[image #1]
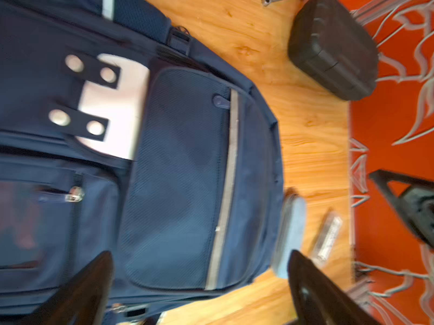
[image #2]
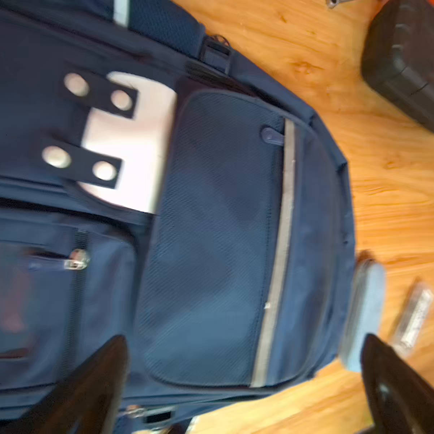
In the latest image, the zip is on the left.
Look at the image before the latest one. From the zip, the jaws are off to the right as seen in the photo.
